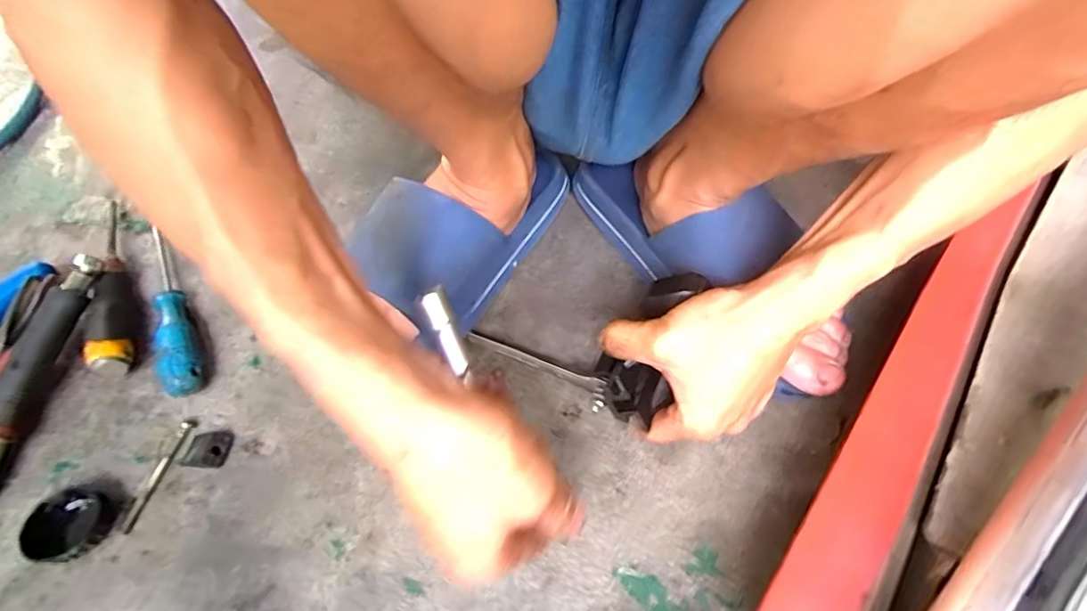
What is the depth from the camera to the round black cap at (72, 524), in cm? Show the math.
Edge pixels: (22, 555), (108, 497)
Physical span across the line of sight ≈ 6.7 cm
Span in pixels = √((108 - 22)² + (555 - 497)²) = 104 px
Focal length ≈ 510 px
Depth = focal length · physical span / span in pixels = 510 · 6.7 / 104 = 32.9 cm
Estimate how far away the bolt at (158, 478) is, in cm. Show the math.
Edge pixels: (193, 418), (121, 532)
Physical span across the line of sight ≈ 9.4 cm
Span in pixels = √((193 - 121)² + (532 - 418)²) = 135 px
Depth = focal length · physical span / span in pixels = 510 · 9.4 / 135 = 35.5 cm
